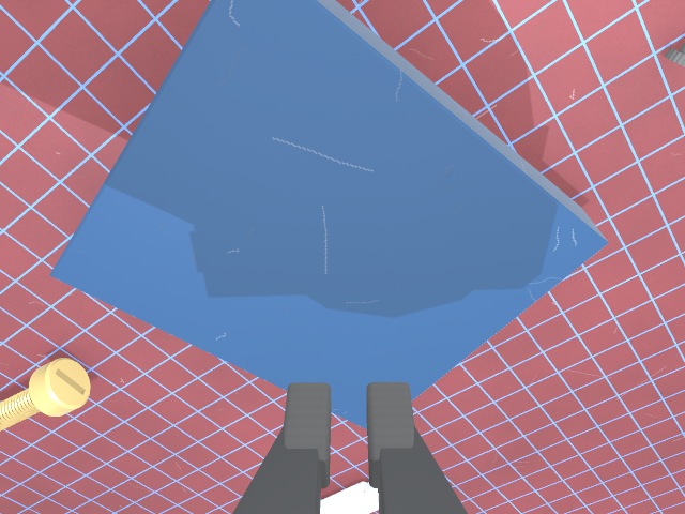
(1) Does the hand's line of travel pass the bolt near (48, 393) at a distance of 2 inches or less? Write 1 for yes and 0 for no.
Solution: 0
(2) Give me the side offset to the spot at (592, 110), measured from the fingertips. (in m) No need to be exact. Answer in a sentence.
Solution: Compared with the fingertips, the spot at (592, 110) sits off to the side by 0.07 metres to the right.
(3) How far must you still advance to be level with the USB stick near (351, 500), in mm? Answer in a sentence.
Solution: The approach depth from the fingertips to the USB stick near (351, 500) is about 60 millimetres.
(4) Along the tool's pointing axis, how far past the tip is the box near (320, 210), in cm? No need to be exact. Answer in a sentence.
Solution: The forward distance from the fingertips along the gripper's axis to the box near (320, 210) is 4 centimetres.
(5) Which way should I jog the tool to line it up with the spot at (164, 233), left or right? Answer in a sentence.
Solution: Measured against the claw, the spot at (164, 233) lies left.
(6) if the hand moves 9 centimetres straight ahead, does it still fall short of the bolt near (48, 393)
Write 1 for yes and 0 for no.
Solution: 0
